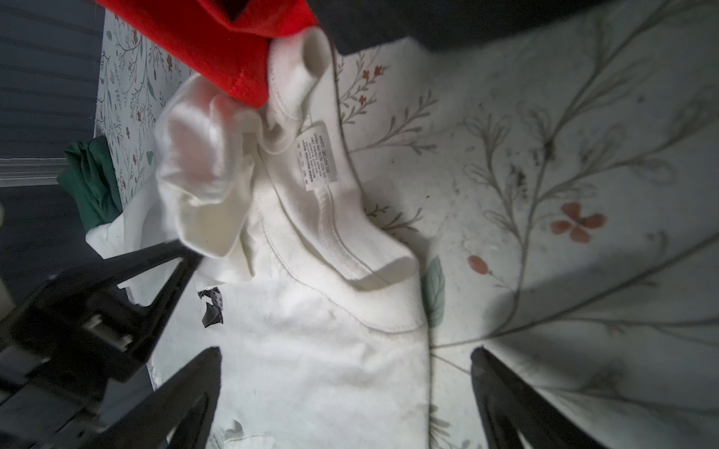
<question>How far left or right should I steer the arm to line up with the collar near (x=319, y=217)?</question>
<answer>Approximately 0.5 inches to the left.</answer>
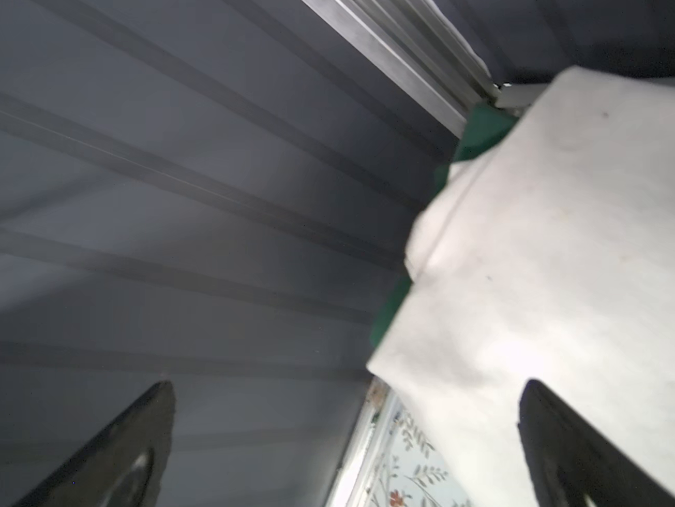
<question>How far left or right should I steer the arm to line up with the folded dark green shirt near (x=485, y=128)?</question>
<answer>Approximately 3.9 inches to the right.</answer>
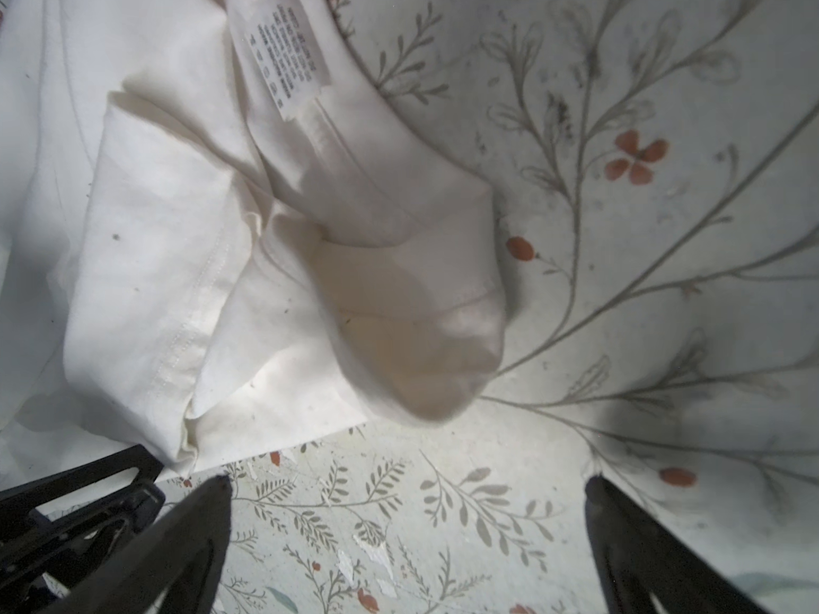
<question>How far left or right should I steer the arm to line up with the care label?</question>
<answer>Approximately 1.6 inches to the left.</answer>
